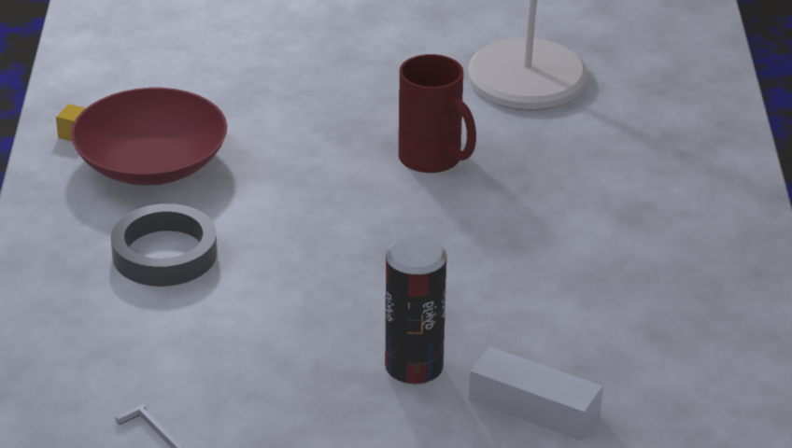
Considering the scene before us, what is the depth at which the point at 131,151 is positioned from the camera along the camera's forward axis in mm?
2159

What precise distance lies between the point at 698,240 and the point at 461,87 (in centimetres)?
28.3

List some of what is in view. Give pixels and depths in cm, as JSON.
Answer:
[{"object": "can", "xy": [415, 310], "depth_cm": 181.6}]

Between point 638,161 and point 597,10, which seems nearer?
point 638,161

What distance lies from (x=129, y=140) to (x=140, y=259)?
0.234 m

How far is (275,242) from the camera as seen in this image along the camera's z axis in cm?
204.2

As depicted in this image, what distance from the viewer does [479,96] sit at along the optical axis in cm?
225.7

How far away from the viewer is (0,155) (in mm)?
3283

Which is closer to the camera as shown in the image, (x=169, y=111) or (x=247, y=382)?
(x=247, y=382)

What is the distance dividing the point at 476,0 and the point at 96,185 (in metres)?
0.549

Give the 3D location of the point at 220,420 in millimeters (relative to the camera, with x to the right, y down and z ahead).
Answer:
(-154, 173, 1832)

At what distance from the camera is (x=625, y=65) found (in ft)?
7.581

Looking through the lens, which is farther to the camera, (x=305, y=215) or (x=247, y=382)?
(x=305, y=215)

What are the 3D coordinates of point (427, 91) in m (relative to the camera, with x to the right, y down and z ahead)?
(0.031, -0.133, 2.081)

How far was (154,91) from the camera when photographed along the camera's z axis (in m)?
2.189

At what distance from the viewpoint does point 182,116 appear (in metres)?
2.186

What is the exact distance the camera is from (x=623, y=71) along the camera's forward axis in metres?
2.301

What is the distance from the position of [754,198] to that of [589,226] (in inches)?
6.99
